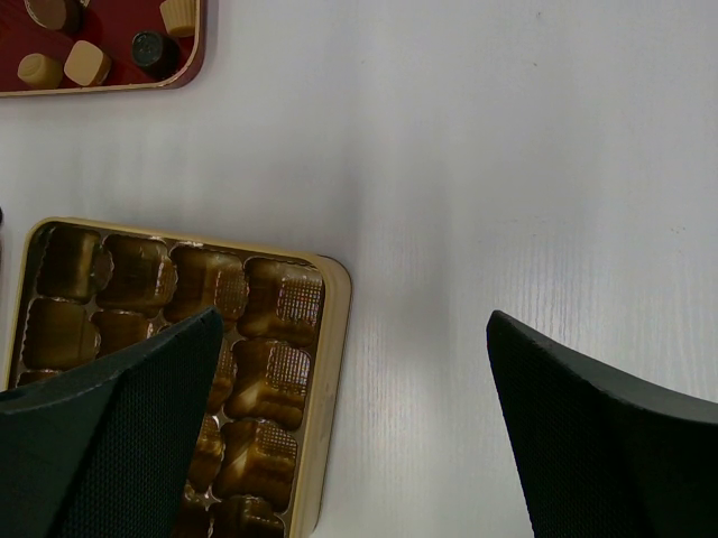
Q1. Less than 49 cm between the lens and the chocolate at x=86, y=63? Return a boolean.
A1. true

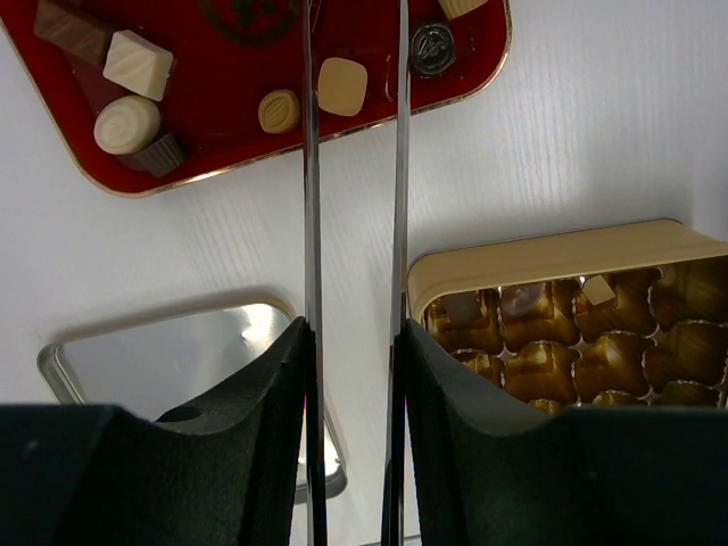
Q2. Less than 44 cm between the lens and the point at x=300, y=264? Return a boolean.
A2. true

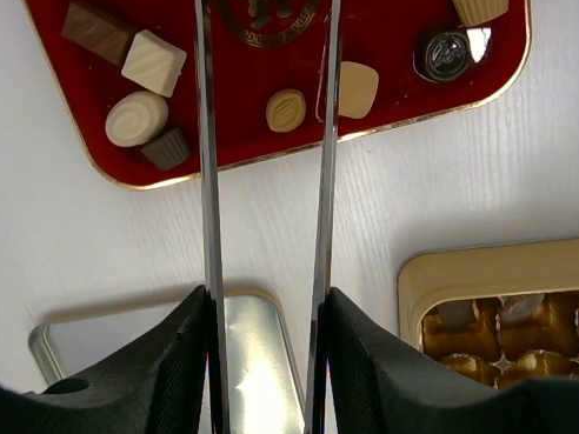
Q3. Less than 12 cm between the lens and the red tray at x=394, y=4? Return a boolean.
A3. false

